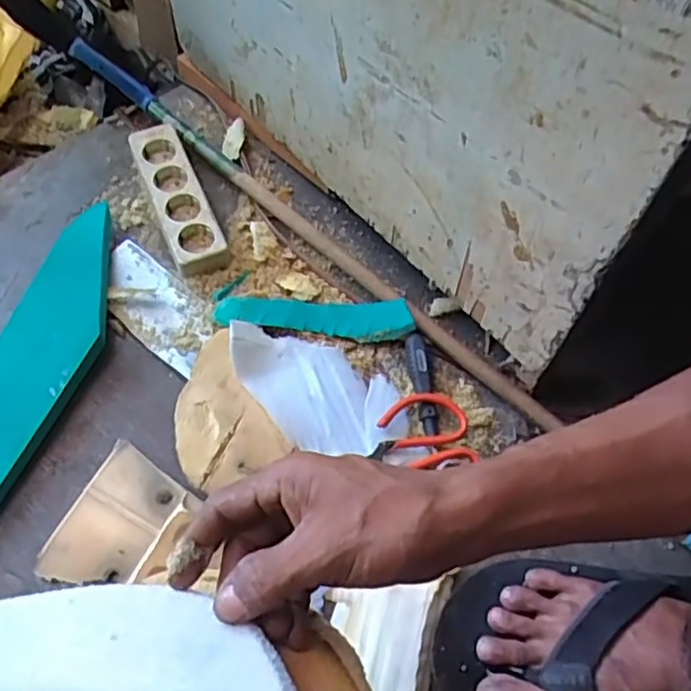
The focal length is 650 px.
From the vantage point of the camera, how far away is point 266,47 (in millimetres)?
630

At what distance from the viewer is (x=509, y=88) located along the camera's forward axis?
42.5 centimetres

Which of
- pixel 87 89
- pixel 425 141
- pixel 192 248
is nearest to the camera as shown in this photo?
pixel 425 141

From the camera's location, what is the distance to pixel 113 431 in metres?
0.610

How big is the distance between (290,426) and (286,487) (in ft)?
0.892

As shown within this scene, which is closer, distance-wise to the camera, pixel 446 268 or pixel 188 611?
pixel 188 611

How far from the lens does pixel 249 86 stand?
71.0 centimetres

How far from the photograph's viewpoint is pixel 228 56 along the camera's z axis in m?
0.702

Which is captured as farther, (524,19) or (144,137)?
(144,137)

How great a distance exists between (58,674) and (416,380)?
15.84 inches

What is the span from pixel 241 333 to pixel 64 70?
1.876 ft

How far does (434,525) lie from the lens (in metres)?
0.312

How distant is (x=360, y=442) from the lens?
0.603 metres

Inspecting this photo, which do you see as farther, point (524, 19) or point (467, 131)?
point (467, 131)

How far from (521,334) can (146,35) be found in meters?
0.694

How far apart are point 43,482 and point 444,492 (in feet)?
1.372

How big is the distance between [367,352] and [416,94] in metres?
0.259

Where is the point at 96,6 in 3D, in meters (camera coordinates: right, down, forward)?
(-0.379, -0.517, 0.954)

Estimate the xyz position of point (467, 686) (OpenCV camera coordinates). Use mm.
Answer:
(94, 265, 526)

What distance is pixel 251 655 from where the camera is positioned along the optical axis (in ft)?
1.013

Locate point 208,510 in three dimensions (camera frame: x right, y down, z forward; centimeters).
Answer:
(-7.2, 8.5, 34.0)

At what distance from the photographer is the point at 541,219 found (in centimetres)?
47.6

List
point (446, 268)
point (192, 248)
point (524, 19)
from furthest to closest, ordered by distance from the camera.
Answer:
1. point (192, 248)
2. point (446, 268)
3. point (524, 19)
